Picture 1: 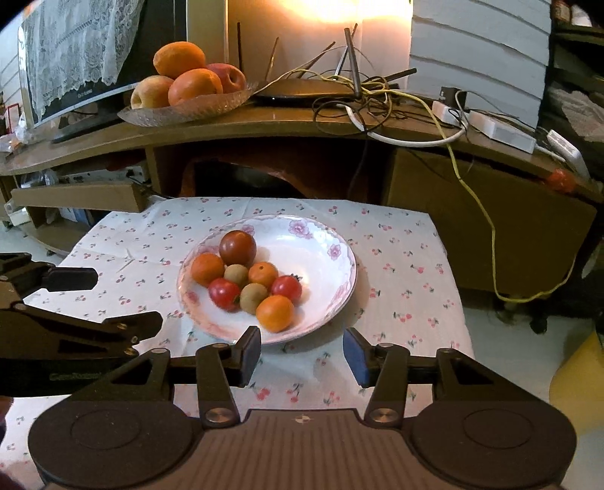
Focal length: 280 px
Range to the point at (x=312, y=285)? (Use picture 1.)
around 0.292m
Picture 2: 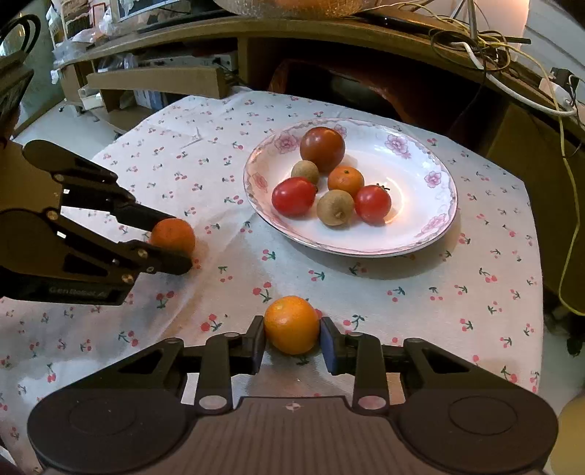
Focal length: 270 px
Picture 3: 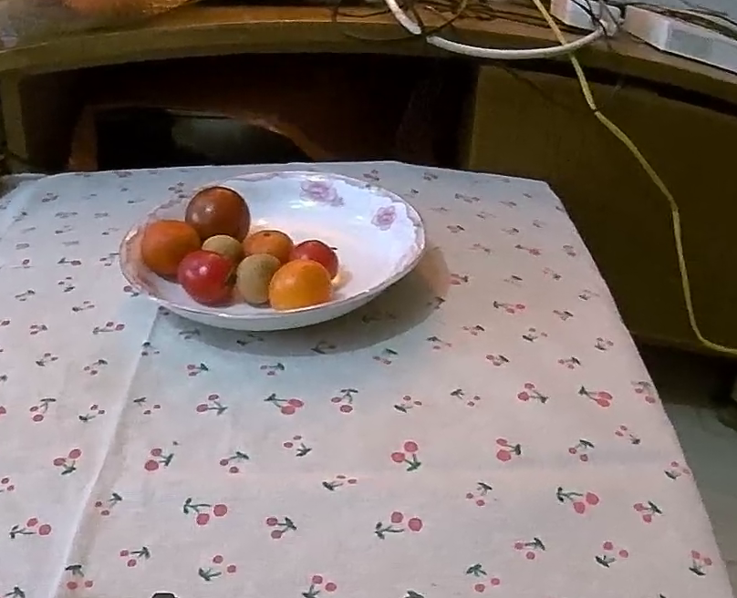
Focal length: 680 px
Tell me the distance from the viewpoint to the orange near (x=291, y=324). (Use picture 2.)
around 0.129m
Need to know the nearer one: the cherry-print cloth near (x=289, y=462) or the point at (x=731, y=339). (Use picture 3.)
the cherry-print cloth near (x=289, y=462)
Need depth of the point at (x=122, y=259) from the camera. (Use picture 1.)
around 0.339m
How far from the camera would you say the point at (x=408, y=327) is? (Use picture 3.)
around 0.381m
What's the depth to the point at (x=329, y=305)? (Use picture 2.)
around 0.181m
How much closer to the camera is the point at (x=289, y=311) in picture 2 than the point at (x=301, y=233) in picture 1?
0.204m
